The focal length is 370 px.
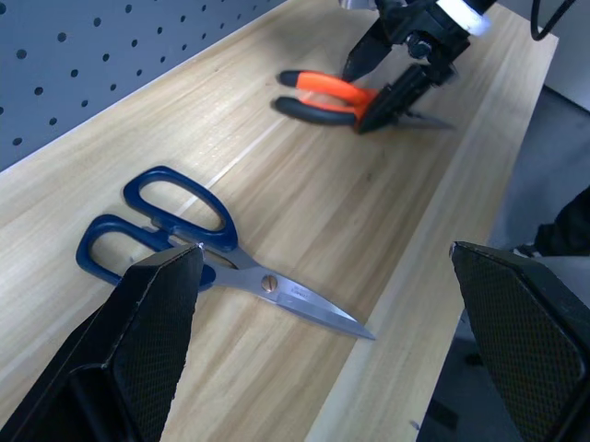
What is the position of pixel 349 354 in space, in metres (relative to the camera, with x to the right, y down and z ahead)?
(0.033, 0.078, 0.214)

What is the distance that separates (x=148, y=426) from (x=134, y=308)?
2.3 centimetres

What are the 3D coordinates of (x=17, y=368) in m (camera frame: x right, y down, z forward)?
(-0.135, 0.071, 0.175)

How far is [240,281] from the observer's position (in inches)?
8.43

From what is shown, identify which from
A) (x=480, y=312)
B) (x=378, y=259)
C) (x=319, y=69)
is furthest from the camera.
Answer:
(x=319, y=69)

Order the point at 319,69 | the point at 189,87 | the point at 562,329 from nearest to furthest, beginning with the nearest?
the point at 562,329 < the point at 189,87 < the point at 319,69

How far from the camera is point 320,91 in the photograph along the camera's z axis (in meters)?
0.316

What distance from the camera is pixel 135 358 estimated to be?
0.211 ft

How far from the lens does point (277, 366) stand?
0.661 ft

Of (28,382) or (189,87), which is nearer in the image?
(28,382)

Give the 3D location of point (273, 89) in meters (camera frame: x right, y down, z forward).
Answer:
(-0.018, -0.115, 0.312)

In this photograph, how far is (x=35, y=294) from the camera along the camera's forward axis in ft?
0.631

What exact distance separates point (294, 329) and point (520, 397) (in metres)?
0.152

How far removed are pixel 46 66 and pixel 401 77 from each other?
0.783 ft

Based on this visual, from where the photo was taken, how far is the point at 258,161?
0.886ft

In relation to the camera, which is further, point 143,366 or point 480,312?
point 480,312

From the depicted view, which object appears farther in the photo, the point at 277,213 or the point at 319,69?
the point at 319,69

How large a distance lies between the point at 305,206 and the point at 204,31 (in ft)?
0.590

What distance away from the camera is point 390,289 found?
0.791ft

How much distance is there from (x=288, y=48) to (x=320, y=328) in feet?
0.867

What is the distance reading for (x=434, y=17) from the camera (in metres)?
0.242

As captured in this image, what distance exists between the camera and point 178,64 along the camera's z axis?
0.987 feet

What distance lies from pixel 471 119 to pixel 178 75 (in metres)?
0.276
